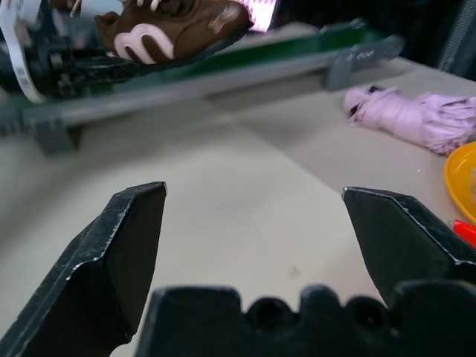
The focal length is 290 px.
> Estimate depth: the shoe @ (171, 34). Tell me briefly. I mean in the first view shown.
The depth is 26.2 cm.
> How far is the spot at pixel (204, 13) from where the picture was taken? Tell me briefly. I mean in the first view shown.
25.3 cm.
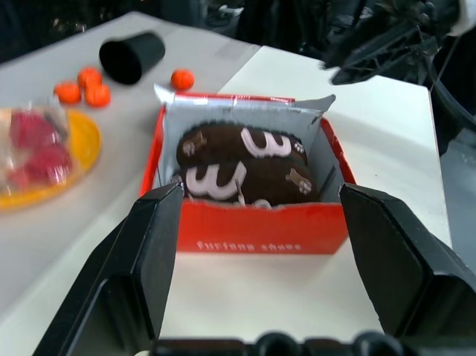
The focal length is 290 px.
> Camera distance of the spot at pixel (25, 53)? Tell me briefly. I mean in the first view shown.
About 26.7 cm from the camera.
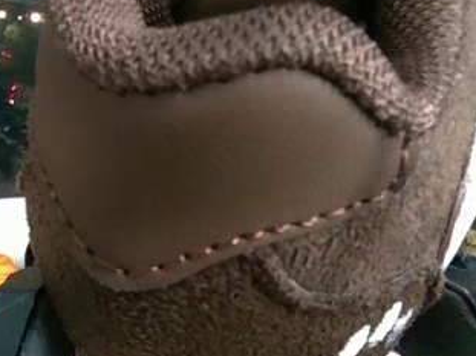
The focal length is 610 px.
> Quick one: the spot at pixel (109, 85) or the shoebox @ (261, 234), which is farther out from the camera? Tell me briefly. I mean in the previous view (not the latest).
the spot at pixel (109, 85)
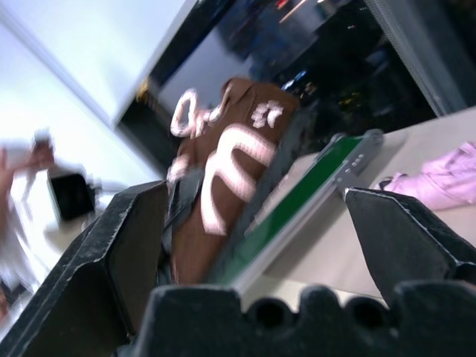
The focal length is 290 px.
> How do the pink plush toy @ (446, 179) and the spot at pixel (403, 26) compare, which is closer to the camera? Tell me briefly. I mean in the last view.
The pink plush toy @ (446, 179) is in front.
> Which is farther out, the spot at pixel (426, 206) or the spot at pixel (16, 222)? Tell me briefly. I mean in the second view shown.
the spot at pixel (426, 206)
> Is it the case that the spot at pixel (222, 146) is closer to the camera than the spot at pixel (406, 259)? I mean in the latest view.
no
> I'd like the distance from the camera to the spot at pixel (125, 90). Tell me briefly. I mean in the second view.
Close to 51.0 cm.
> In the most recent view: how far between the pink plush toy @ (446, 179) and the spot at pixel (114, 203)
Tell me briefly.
Around 38.0 cm.
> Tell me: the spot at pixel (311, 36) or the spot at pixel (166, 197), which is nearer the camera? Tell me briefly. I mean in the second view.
That would be the spot at pixel (166, 197).
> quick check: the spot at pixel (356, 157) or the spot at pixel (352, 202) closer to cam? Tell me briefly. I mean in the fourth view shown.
That would be the spot at pixel (352, 202).
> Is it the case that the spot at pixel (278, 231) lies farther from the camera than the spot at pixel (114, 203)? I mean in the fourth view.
yes
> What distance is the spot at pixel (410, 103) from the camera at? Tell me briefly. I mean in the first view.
It's roughly 39.2 cm from the lens.
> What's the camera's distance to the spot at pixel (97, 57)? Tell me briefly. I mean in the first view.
28.9 cm from the camera.
